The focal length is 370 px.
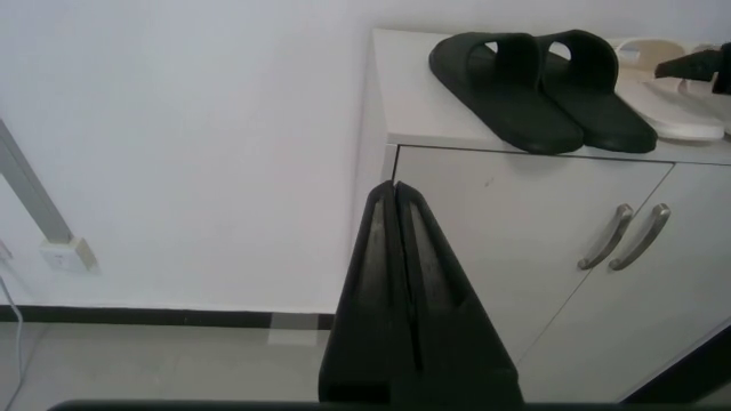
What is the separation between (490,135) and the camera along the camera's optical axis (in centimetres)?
30.7

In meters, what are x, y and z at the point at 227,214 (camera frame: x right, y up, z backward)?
(-0.265, -0.009, -0.726)

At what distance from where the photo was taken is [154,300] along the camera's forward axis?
0.894m

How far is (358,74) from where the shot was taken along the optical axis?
0.562 metres

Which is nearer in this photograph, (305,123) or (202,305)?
(305,123)

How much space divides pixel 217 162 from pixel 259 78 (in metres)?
0.178

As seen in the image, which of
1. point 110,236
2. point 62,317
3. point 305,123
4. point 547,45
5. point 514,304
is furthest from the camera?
point 62,317

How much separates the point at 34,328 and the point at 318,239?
762 mm

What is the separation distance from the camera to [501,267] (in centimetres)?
42.0

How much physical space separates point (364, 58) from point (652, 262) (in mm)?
459

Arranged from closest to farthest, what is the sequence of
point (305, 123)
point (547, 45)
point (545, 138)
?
point (545, 138) → point (547, 45) → point (305, 123)

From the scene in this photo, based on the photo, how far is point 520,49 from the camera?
0.362 m

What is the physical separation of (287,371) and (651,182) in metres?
0.842

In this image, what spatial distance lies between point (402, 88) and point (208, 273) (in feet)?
2.185

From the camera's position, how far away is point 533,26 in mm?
547

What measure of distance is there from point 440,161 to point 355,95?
1.010ft

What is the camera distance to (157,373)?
871 mm

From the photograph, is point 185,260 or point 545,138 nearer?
point 545,138

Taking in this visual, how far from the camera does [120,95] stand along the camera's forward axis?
0.570 m

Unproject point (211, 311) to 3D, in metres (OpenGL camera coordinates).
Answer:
(-0.376, -0.252, -0.918)

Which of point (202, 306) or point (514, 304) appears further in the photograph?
point (202, 306)

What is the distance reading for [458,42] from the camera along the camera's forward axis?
13.73 inches

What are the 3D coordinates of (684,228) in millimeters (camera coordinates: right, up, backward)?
(353, -22, -404)
